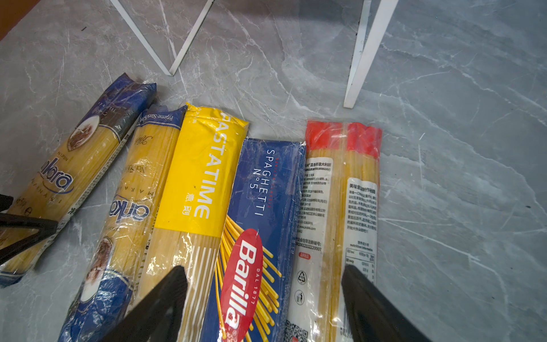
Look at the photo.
Input: How far do I shift left or right to line up with the bright yellow pack at (185, 242), in cm? No need to be exact. Spell it out.
Output: eight centimetres to the left
Input: The bright yellow pack at (185, 242) — depth, in cm? No need to be exact. Spell it out.
Output: nineteen centimetres
